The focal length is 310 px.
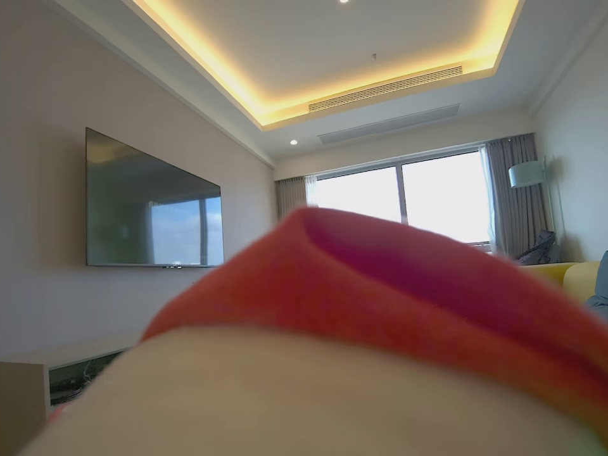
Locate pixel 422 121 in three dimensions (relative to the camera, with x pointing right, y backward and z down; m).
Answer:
(1.255, -3.354, -1.130)

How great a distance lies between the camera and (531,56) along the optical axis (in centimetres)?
243.0

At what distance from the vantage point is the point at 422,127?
11.263ft

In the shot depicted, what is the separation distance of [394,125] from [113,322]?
10.195ft

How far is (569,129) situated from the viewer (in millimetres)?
2459

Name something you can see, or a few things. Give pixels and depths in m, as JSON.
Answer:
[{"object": "TV", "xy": [152, 208], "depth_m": 1.955}]

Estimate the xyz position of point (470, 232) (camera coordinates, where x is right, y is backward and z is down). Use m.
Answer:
(1.738, -3.320, 0.045)

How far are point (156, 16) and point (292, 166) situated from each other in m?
2.17

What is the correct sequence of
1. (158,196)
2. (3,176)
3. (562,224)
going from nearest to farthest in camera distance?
(3,176), (158,196), (562,224)

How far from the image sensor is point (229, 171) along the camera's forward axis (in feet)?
10.03

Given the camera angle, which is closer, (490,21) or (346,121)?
(490,21)

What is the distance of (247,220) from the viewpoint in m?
3.23

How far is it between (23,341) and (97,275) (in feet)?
1.45

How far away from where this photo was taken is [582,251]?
8.071ft

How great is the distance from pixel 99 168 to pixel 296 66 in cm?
182.4

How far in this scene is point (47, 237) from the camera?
4.642 feet

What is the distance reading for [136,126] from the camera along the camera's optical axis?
6.671 feet

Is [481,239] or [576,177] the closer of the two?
[576,177]
